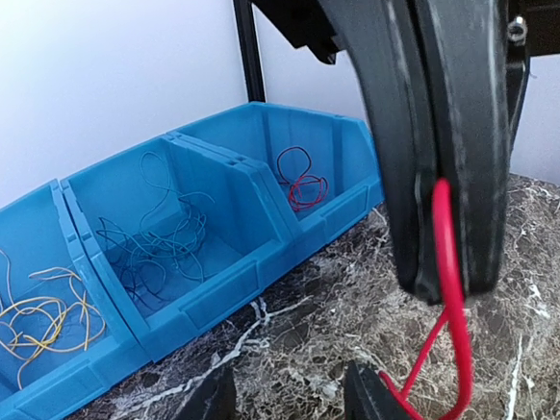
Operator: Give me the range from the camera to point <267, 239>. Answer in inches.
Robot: About 11.5in.
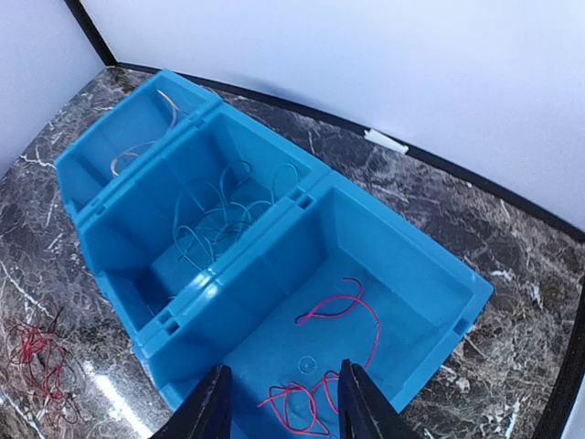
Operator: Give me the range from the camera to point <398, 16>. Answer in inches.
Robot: About 10.3in.
